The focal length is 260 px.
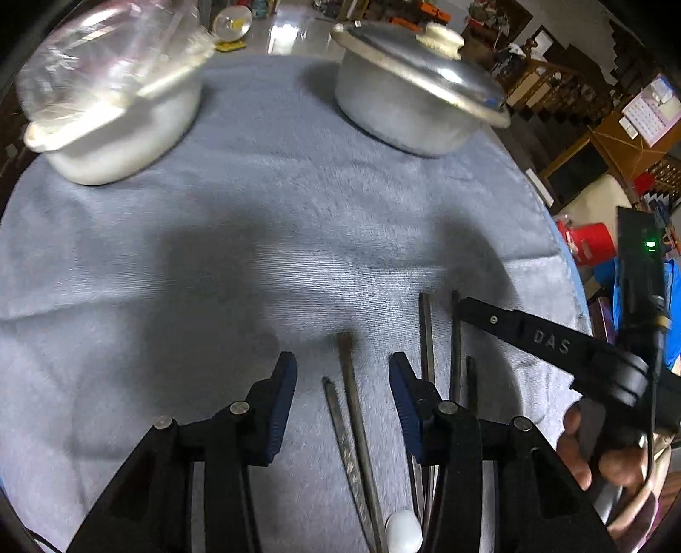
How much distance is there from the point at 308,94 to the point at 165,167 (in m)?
0.191

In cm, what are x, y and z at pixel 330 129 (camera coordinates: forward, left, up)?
(23.0, 1.0, 16.7)

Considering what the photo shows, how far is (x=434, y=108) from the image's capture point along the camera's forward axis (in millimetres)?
182

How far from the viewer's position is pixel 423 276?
7.80 inches

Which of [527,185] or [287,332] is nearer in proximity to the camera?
[287,332]

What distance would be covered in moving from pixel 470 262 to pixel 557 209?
192.0cm

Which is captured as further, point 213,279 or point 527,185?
point 527,185

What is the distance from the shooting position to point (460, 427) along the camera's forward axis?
0.063 meters

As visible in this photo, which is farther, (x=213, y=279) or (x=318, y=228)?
(x=318, y=228)

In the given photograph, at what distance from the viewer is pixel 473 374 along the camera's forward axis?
18.4 cm

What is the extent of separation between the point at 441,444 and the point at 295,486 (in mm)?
110

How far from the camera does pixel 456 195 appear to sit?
9.96 inches

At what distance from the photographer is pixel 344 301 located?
0.563ft

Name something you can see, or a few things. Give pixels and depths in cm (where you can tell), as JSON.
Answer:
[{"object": "lidded metal pot", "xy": [413, 98], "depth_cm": 17.8}, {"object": "white spoon", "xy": [402, 531]}, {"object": "grey-blue tablecloth", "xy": [212, 264], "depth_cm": 15.3}]

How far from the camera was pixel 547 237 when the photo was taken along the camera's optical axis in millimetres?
311

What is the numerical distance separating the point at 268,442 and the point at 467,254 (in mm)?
228

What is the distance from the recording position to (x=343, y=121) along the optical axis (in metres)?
0.241

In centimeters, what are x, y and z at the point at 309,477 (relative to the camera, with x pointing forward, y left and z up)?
(12.8, 1.8, -11.1)
